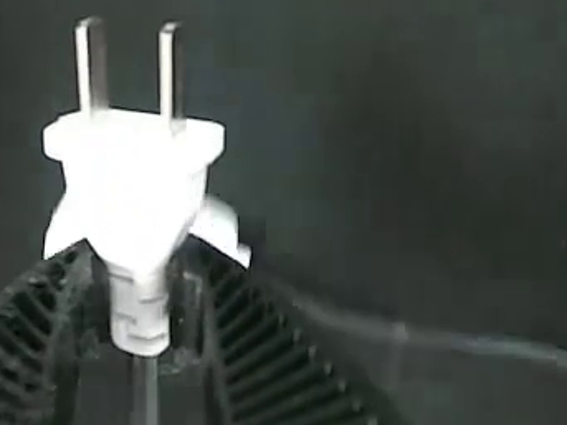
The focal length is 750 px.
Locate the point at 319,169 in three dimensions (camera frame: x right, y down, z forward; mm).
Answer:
(10, -13, 221)

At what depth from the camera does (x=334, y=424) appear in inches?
3.66

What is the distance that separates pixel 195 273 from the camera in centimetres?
12.2

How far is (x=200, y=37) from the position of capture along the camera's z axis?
0.199 metres

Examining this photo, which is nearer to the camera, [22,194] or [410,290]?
[22,194]

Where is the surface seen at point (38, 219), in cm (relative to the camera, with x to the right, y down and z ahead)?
(-7.3, 0.2, 21.7)

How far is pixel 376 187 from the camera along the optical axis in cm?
22.6

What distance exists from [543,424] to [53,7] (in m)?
0.209

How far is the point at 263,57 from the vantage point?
0.203 m

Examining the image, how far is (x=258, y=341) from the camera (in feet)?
0.351

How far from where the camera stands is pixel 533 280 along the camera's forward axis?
0.246 meters

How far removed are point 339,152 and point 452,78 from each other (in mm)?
36

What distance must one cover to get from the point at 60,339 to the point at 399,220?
0.146m

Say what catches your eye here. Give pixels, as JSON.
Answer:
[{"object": "plug", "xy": [134, 166]}]

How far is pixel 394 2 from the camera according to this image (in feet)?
0.659

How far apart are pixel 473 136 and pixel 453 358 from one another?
0.252 ft

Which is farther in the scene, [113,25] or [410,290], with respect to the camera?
[410,290]

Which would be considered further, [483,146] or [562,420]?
[562,420]
